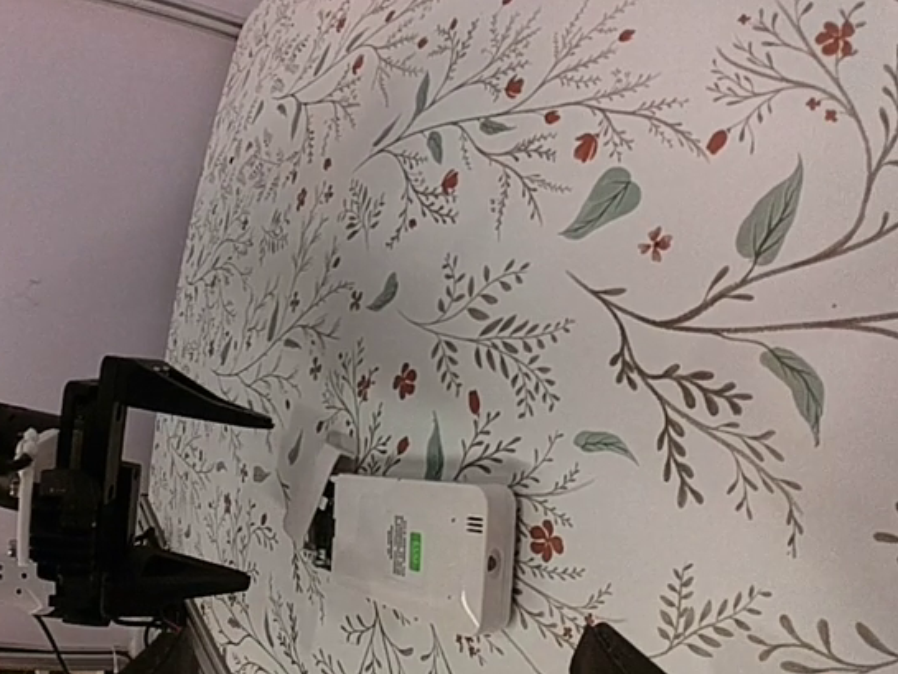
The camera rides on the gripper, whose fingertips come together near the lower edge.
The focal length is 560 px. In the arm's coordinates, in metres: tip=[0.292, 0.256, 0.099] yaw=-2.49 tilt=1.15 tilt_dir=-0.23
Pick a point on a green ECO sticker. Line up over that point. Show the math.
Green ECO sticker: pixel (416, 536)
Spot straight below the gripper: (638, 609)
Error right in the picture: about -0.084 m
Error up in the picture: about 0.030 m
Picture right, in the arm's axes = (cos(yaw), sin(yaw)) = (cos(-2.49), sin(-2.49)) = (-0.795, -0.606)
Picture up, in the arm's axes = (-sin(yaw), cos(yaw)) = (0.606, -0.795)
Move = error right * picture right + error up * picture up = -0.084 * (-0.795, -0.606) + 0.030 * (0.606, -0.795) = (0.085, 0.027) m
Target = tip + move = (0.292, 0.256) + (0.085, 0.027) = (0.377, 0.283) m
Distance to move = sqrt(0.085^2 + 0.027^2) = 0.089 m
Lined up before moving (within 0.02 m)? 0.089 >= 0.02, so no
